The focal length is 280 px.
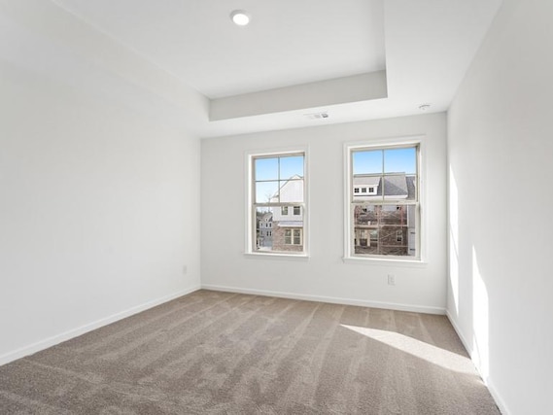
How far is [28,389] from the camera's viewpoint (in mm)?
2040

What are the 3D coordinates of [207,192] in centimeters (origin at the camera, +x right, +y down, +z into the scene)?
(-111, -24, 465)

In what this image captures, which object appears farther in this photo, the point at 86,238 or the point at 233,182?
the point at 233,182

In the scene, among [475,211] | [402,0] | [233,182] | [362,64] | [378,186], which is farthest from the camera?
[233,182]

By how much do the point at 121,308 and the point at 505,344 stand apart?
11.9 ft

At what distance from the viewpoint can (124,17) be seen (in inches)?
88.3

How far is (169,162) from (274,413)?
3.37 meters

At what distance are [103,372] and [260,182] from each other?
299 centimetres

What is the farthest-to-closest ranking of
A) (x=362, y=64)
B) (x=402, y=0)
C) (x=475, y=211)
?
(x=362, y=64)
(x=475, y=211)
(x=402, y=0)

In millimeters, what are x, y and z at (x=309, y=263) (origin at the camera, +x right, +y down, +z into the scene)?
(469, 795, 3972)

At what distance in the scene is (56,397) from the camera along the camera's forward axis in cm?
195

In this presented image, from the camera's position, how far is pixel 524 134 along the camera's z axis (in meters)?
1.41

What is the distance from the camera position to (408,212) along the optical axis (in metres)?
3.65

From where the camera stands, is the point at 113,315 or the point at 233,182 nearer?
the point at 113,315

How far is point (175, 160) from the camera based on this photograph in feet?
13.7

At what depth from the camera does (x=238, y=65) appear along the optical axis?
2927mm

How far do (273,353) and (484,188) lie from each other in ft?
7.05

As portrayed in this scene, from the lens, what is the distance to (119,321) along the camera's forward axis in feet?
10.8

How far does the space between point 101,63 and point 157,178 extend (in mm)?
1666

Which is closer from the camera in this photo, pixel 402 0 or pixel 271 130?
pixel 402 0

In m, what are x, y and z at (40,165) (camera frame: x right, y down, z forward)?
(-2.12, -0.37, 2.63)

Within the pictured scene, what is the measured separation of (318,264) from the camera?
3925 millimetres

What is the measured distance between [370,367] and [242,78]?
10.2 ft
